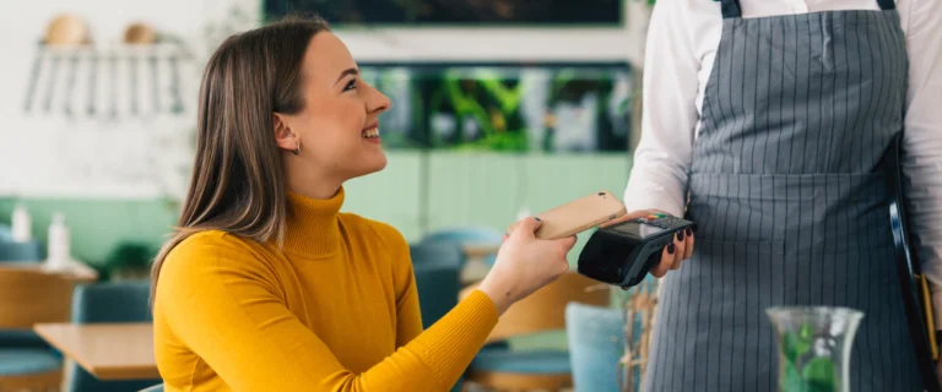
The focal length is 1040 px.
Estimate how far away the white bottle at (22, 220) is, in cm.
561.7
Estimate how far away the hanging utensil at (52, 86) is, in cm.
664.5
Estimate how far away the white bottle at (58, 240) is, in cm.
503.1
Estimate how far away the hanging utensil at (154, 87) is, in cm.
669.1
